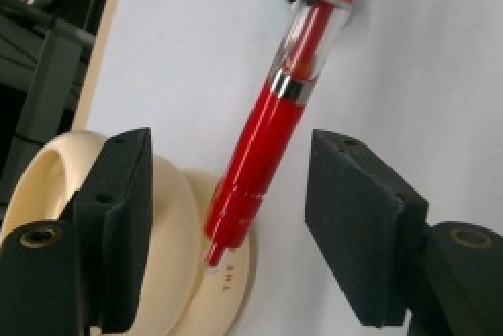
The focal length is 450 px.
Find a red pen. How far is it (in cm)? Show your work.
Pixel: (322, 17)
Edges: (256, 103), (296, 122)
Size in pixels = sqrt((296 - 256)^2 + (122 - 103)^2) = 44 px
Physical size ≈ 1.1 cm
Depth = focal length * physical size / size in pixels = 450 * 1.1 / 44 = 11.3 cm
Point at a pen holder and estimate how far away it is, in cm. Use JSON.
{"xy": [191, 300], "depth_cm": 19.7}
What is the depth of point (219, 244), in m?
0.120
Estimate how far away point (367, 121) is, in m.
0.194
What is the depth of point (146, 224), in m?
0.099
